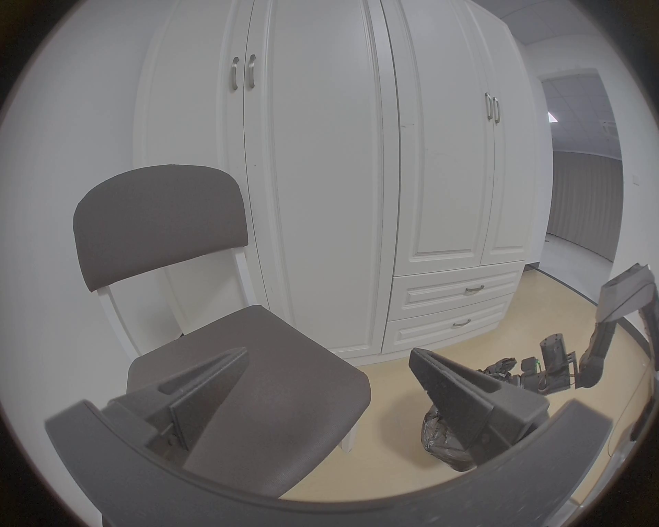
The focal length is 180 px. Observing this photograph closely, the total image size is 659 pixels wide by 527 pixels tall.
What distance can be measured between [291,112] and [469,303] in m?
0.93

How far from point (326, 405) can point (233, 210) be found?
0.43 metres

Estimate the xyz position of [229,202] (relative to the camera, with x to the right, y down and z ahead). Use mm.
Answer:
(-231, -142, 367)

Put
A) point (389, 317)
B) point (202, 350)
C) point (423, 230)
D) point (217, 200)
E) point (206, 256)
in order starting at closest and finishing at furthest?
1. point (202, 350)
2. point (217, 200)
3. point (206, 256)
4. point (423, 230)
5. point (389, 317)

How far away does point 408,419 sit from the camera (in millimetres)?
468

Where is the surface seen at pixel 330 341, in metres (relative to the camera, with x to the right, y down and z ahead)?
(0.004, 0.289, 0.629)

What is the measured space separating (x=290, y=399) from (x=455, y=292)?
0.68m

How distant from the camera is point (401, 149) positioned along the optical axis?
1.333 feet

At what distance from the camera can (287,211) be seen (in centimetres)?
44.3

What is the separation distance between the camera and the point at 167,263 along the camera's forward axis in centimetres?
28.8

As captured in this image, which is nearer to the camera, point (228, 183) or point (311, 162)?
point (228, 183)

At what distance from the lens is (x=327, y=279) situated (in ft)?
1.73

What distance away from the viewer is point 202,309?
52.4 cm

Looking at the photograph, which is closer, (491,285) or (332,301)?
(332,301)

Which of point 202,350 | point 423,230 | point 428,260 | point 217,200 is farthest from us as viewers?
point 428,260

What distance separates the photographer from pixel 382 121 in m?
0.38

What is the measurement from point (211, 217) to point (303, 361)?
35.2cm

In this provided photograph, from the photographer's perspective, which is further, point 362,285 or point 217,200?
point 362,285

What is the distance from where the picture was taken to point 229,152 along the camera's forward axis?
369 millimetres

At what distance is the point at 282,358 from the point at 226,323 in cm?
18.6

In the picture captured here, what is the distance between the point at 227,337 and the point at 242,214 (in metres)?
0.28

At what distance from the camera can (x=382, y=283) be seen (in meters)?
0.55

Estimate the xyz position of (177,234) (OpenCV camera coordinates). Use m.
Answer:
(-0.307, -0.061, 0.292)
